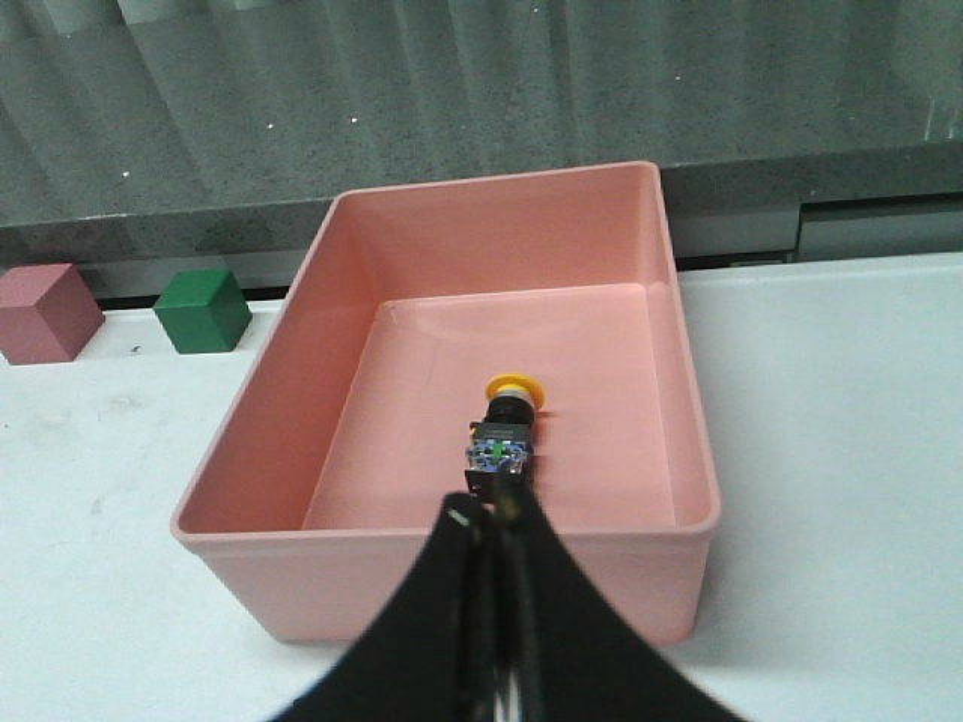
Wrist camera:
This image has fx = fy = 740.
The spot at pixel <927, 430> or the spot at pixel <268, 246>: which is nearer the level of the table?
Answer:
spot at pixel <927, 430>
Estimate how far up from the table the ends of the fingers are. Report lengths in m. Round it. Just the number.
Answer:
0.25
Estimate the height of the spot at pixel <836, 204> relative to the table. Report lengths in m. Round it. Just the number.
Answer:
0.04
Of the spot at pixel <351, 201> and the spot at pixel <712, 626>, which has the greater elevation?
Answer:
spot at pixel <351, 201>
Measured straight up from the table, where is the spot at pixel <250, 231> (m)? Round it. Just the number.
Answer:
0.07
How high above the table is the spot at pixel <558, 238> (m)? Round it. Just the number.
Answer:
0.05
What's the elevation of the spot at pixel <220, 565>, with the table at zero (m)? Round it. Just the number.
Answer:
0.08
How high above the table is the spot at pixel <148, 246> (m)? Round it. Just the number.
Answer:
0.06
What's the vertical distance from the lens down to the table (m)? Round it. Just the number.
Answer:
0.35
